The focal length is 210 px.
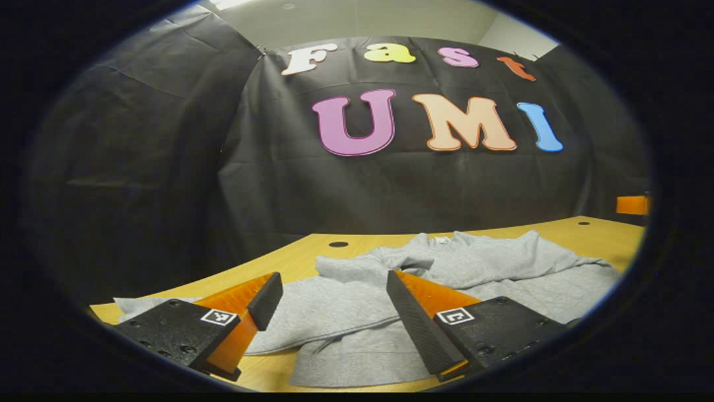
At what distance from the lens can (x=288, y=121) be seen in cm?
77.6

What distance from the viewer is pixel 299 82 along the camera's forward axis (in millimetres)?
774

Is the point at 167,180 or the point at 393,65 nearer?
the point at 167,180

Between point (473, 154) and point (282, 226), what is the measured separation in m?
0.79

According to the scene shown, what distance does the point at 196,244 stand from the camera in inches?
23.99

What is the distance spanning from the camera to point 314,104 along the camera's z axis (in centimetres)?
77.2

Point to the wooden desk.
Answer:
(600, 234)

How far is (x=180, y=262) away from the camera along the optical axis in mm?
511

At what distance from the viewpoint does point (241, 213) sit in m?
0.78

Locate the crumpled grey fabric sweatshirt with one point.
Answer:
(443, 270)

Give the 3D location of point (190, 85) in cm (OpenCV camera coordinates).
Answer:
(-60.8, -49.6, 47.8)

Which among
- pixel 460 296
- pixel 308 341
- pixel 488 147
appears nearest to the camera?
pixel 460 296

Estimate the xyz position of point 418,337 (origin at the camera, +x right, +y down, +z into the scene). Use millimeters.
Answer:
(33, 78, 81)

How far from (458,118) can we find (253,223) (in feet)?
3.06

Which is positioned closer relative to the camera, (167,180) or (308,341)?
(308,341)

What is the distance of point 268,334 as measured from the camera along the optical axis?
0.516 ft

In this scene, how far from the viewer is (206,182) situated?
67.3 cm

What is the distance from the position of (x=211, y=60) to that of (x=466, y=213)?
122.4 cm

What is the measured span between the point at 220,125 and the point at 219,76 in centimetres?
26.4
